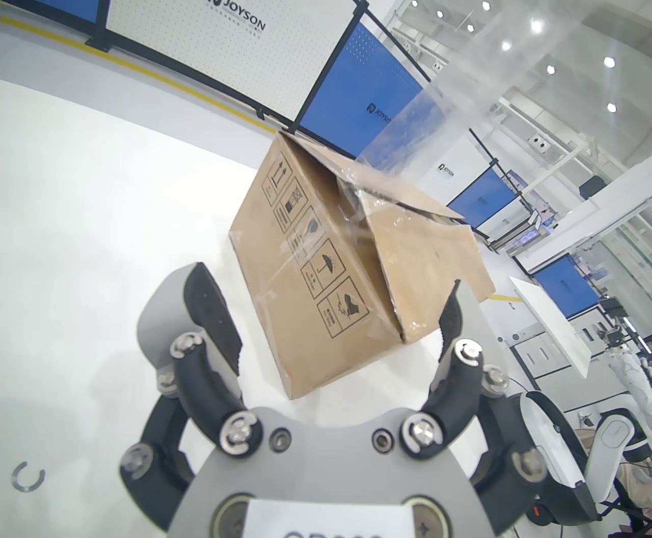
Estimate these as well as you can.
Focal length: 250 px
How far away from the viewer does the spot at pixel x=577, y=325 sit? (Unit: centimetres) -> 208.4 cm
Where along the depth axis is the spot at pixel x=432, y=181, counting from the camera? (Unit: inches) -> 133.1 in
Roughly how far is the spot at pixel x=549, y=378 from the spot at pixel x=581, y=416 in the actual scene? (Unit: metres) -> 0.977 m
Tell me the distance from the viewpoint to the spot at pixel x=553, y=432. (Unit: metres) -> 1.266 m
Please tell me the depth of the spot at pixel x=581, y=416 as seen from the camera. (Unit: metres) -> 2.446 m
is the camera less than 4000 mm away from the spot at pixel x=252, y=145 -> yes
